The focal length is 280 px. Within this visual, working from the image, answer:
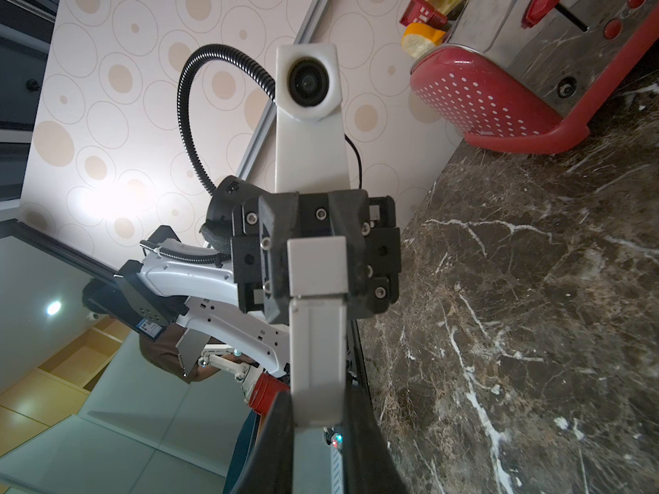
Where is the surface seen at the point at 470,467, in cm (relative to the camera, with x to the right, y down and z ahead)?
(13.6, 19.9, 27.3)

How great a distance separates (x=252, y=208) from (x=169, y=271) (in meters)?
0.23

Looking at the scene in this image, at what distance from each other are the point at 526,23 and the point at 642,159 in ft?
0.55

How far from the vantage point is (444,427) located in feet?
1.05

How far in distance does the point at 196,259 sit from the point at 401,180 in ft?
1.84

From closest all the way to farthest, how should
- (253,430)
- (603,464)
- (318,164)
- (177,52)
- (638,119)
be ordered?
(318,164), (603,464), (638,119), (177,52), (253,430)

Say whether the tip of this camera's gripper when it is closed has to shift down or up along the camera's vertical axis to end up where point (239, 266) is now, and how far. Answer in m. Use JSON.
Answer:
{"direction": "up", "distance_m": 0.039}

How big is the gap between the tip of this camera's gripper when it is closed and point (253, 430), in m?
0.84

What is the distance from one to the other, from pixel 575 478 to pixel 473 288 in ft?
0.67

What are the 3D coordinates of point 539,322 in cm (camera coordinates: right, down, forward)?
(20.6, 6.9, 28.0)

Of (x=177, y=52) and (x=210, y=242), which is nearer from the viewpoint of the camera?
(x=210, y=242)

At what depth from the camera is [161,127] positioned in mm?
679

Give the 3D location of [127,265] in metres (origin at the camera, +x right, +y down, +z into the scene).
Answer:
(-0.255, 0.022, 0.338)

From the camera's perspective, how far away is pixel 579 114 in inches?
12.18

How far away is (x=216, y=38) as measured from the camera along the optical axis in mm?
625

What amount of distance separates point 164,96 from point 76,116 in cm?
23.3

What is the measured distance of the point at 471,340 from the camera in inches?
13.52

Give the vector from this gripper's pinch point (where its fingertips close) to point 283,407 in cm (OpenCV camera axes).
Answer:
(-1.1, -0.6, -1.4)

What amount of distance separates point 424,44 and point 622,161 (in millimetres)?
266

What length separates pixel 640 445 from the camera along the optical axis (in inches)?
7.25

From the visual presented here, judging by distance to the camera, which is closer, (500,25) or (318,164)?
(318,164)

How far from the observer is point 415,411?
1.222ft

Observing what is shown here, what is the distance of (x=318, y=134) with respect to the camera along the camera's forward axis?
160 mm

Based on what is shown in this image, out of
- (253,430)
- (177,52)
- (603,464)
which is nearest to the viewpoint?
(603,464)

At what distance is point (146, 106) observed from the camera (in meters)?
0.66

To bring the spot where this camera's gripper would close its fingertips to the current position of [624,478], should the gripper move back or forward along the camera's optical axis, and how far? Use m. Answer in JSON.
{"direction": "forward", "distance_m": 0.088}

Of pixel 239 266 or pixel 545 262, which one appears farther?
pixel 545 262
